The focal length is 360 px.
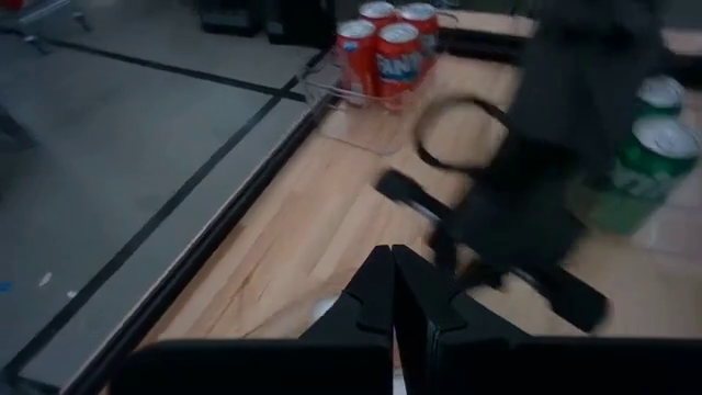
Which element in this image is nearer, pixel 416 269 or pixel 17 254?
pixel 416 269

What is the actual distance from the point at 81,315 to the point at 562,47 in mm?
1773

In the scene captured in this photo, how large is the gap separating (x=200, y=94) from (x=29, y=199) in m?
1.10

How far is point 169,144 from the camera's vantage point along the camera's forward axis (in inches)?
80.32

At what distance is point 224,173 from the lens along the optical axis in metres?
1.83

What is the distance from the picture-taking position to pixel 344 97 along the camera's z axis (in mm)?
620

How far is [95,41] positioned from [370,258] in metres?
3.98

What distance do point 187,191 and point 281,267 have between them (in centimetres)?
154.2

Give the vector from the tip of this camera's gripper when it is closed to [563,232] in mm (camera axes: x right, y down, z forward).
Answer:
(109, -1, 91)

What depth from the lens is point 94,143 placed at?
2122mm

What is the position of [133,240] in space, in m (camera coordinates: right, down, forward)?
(-1.006, 0.182, 1.609)

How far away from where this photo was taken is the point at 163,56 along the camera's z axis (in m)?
2.77

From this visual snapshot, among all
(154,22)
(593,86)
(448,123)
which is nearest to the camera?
(593,86)

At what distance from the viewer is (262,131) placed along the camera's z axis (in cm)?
202.8

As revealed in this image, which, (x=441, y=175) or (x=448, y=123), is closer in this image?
(x=441, y=175)

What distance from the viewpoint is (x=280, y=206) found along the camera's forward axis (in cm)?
49.9

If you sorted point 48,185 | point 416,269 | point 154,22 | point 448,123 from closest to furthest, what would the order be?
point 416,269
point 448,123
point 48,185
point 154,22

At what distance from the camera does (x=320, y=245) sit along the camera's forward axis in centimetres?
45.1

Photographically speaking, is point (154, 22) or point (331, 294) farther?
point (154, 22)

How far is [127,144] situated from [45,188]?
46.5 cm

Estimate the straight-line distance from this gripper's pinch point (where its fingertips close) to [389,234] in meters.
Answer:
0.34

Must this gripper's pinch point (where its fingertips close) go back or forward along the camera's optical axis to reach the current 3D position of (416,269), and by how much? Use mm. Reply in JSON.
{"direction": "back", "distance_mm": 23}

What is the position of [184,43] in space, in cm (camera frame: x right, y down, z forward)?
(-138.0, -128.8, 288.0)

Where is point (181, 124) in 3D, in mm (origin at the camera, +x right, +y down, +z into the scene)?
(-1050, -466, 2157)

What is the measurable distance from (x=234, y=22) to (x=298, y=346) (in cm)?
332.0

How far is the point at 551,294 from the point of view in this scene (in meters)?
0.23

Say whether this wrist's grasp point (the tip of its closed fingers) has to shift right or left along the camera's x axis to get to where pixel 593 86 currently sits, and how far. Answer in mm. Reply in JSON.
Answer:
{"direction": "right", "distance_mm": 113}
